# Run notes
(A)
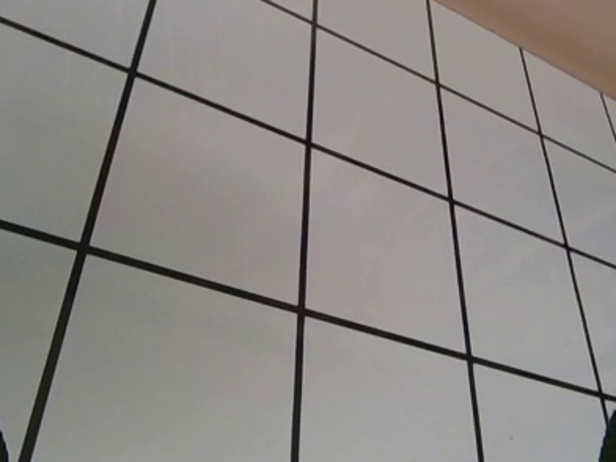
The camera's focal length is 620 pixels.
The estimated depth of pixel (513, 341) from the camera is 0.348 m.
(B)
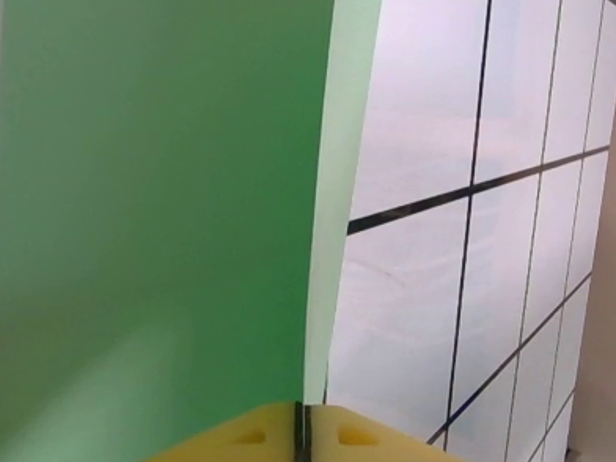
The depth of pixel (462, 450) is 0.291 m.
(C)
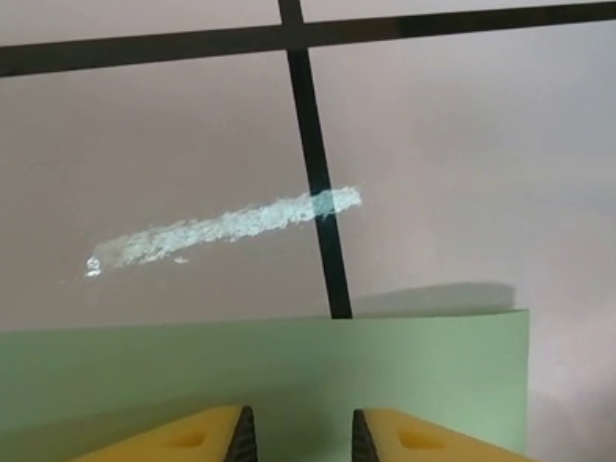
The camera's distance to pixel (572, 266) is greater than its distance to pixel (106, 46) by 0.045 m.
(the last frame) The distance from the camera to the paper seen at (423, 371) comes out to 0.111 m.
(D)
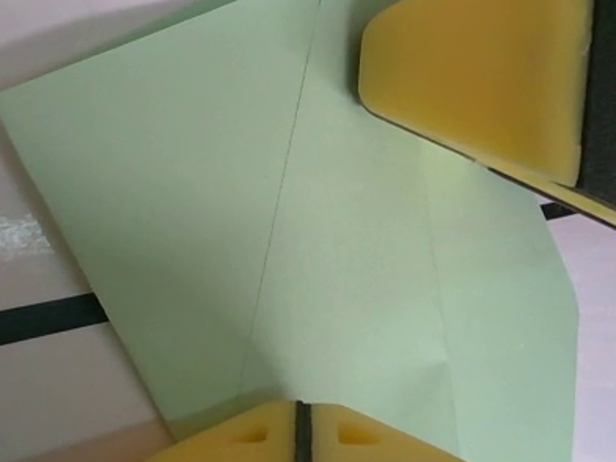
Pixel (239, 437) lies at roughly 0.081 m from the camera.
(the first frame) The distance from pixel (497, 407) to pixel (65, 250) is 0.221 m.
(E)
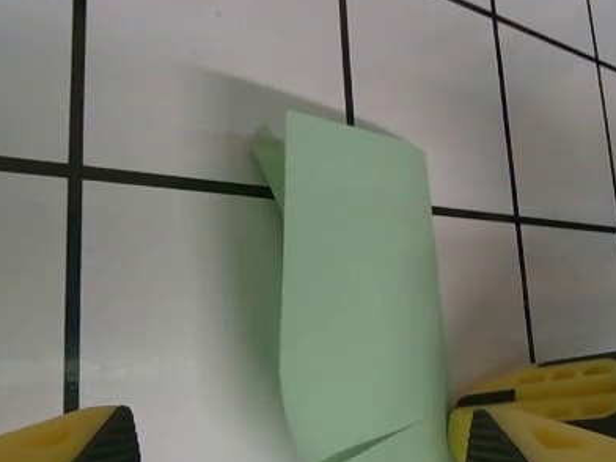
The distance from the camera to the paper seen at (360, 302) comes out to 0.214 m.
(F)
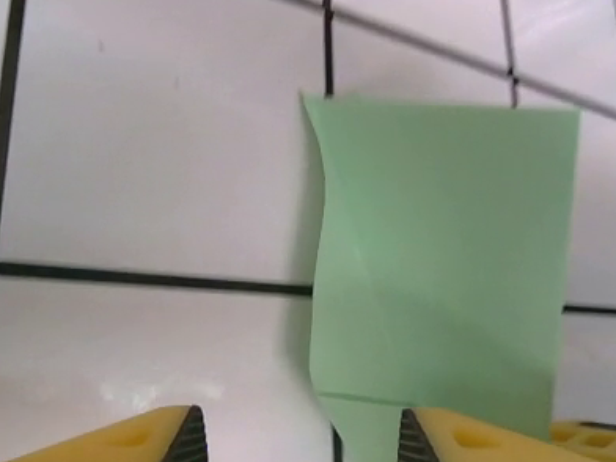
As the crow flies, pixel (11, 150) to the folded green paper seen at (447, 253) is 0.138 m.
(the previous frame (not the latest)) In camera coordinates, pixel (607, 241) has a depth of 0.335 m.
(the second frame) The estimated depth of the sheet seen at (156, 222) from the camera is 0.112 m.
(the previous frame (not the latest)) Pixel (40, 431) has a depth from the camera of 0.082 m.
